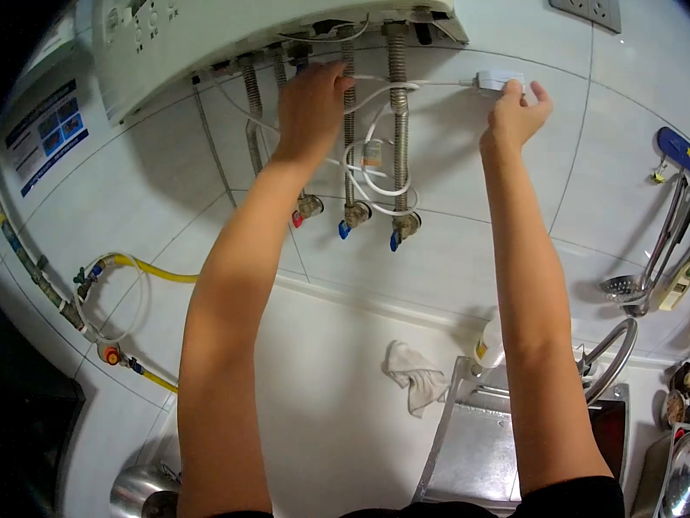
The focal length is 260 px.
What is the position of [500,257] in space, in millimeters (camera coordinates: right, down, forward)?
(166, -2, 249)

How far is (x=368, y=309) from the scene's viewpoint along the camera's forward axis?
0.753 metres

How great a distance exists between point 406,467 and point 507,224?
571 mm

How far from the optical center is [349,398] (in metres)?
0.642

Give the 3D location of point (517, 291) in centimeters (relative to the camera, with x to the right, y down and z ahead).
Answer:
(17.1, 3.2, 22.2)

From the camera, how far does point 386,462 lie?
485 millimetres

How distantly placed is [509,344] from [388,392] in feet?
1.513

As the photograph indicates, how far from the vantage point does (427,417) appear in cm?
53.5

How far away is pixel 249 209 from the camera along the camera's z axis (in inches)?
9.19

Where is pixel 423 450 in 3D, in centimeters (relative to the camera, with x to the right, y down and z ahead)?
(17.1, 45.0, 47.8)

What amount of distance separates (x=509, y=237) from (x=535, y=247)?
0.029 m

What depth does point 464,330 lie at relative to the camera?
2.131 feet

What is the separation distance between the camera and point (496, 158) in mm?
225

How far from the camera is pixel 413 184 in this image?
44.1 centimetres

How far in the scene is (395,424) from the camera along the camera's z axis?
1.823 ft
